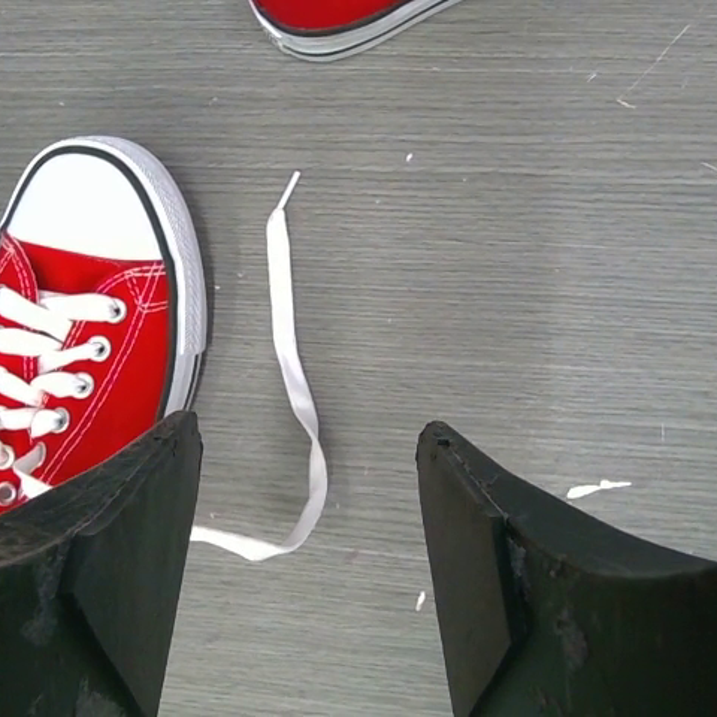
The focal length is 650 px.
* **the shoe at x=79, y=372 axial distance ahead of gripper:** 7.4 centimetres
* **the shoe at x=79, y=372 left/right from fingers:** 9.0 centimetres left
